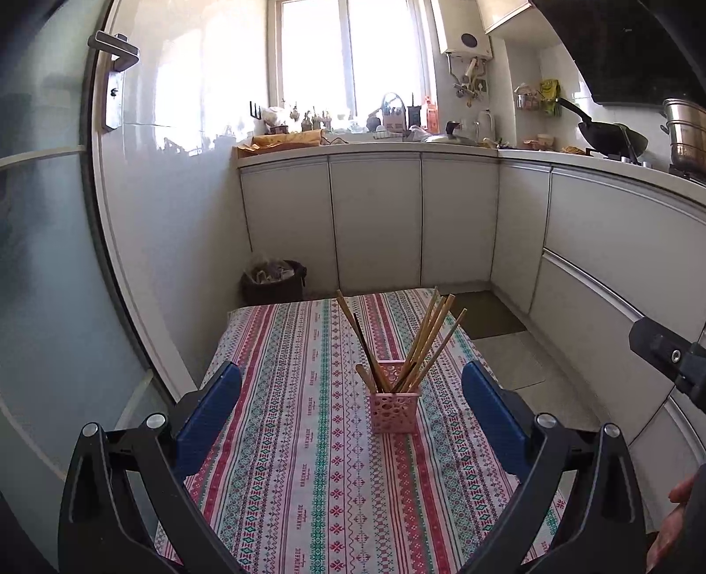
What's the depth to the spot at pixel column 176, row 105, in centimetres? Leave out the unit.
50.8
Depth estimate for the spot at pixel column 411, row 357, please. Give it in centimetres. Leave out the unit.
39.4
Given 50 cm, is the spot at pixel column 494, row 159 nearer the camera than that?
no
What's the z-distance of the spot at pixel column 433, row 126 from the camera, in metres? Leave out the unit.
1.443
